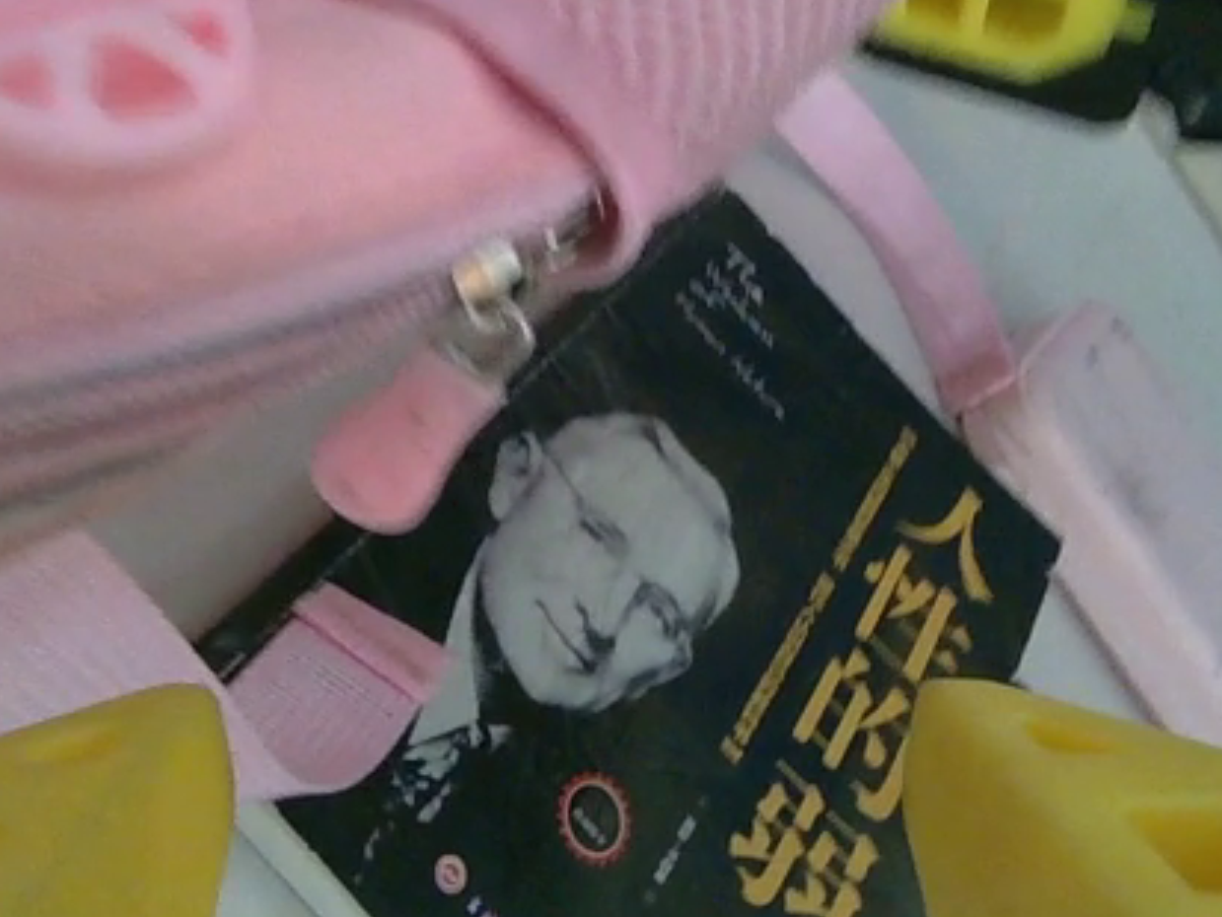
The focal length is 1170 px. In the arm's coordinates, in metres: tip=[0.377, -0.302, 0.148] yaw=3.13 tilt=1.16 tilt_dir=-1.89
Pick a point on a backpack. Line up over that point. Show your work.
Backpack: pixel (48, 223)
Spot straight below the gripper: (146, 896)
Offset right in the image ~ -0.048 m
Offset up in the image ~ 0.031 m
Image right, in the arm's axes = (cos(yaw), sin(yaw)) = (cos(3.13), sin(3.13)) = (-1.000, 0.012)
Image up, in the arm's axes = (-sin(yaw), cos(yaw)) = (-0.012, -1.000)
Move = offset right * image right + offset up * image up = -0.048 * (-1.000, 0.012) + 0.031 * (-0.012, -1.000) = (0.048, -0.032) m
New position = tip + move = (0.377, -0.302) + (0.048, -0.032) = (0.425, -0.334) m
Distance to move = sqrt(0.048**2 + (-0.032)**2) = 0.058 m
Lined up before the move (within 0.02 m)? 0.058 >= 0.02, so no
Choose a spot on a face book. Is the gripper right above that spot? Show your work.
Face book: pixel (637, 699)
Spot straight below the gripper: (146, 896)
Offset right in the image ~ 0.090 m
Offset up in the image ~ 0.041 m
Image right, in the arm's axes = (cos(yaw), sin(yaw)) = (cos(3.13), sin(3.13)) = (-1.000, 0.012)
Image up, in the arm's axes = (-sin(yaw), cos(yaw)) = (-0.012, -1.000)
Move = offset right * image right + offset up * image up = 0.090 * (-1.000, 0.012) + 0.041 * (-0.012, -1.000) = (-0.090, -0.040) m
New position = tip + move = (0.377, -0.302) + (-0.090, -0.040) = (0.287, -0.342) m
Distance to move = sqrt((-0.090)**2 + (-0.040)**2) = 0.098 m
Lined up (within 0.02 m)? 0.098 >= 0.02, so no
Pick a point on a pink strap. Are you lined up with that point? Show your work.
Pink strap: pixel (903, 235)
Spot straight below the gripper: (146, 896)
Offset right in the image ~ 0.217 m
Offset up in the image ~ 0.218 m
Image right, in the arm's axes = (cos(yaw), sin(yaw)) = (cos(3.13), sin(3.13)) = (-1.000, 0.012)
Image up, in the arm's axes = (-sin(yaw), cos(yaw)) = (-0.012, -1.000)
Move = offset right * image right + offset up * image up = 0.217 * (-1.000, 0.012) + 0.218 * (-0.012, -1.000) = (-0.220, -0.215) m
New position = tip + move = (0.377, -0.302) + (-0.220, -0.215) = (0.157, -0.517) m
Distance to move = sqrt((-0.220)**2 + (-0.215)**2) = 0.308 m
Lined up (within 0.02 m)? 0.308 >= 0.02, so no
